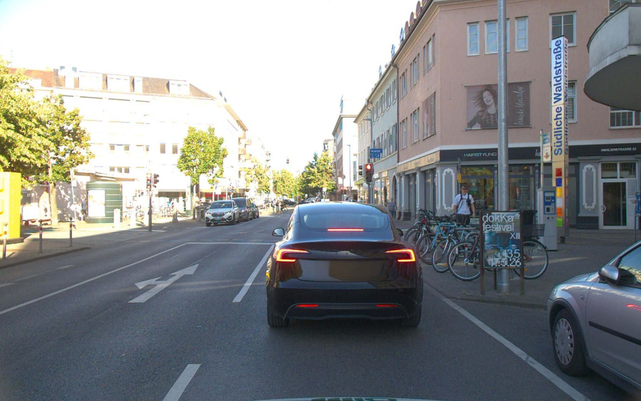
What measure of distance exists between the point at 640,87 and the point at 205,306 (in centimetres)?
1003

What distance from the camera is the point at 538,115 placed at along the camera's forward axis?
26.0m

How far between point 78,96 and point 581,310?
82036 mm

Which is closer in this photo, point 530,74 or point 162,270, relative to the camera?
point 162,270

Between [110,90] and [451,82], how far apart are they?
65.4 m

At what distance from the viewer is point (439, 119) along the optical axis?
27.6m

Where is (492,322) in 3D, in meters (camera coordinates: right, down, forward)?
(2.06, 1.48, 6.67)

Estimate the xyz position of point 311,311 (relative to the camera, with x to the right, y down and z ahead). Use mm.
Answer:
(-150, 1143, 5674)

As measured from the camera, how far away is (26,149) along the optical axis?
66.8 feet

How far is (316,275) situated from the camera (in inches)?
224

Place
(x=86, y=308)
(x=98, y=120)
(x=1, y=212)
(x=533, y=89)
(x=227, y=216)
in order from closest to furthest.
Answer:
(x=86, y=308)
(x=1, y=212)
(x=533, y=89)
(x=227, y=216)
(x=98, y=120)

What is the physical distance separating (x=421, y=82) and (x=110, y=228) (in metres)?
19.8

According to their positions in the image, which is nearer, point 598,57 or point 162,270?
point 598,57

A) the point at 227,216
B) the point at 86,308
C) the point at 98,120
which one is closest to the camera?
the point at 86,308

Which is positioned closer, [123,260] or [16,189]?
[123,260]

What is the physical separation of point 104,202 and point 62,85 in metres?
50.2

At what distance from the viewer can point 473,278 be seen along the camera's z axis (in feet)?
32.6

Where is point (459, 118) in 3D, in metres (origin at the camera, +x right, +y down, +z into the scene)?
(6.72, -3.77, 27.17)

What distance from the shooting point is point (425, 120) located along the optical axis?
3065 cm

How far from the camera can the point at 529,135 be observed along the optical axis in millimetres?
25983

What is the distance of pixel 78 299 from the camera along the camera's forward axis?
8424 millimetres

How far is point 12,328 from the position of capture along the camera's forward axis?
6.61 m

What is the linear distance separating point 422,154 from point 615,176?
10004 mm
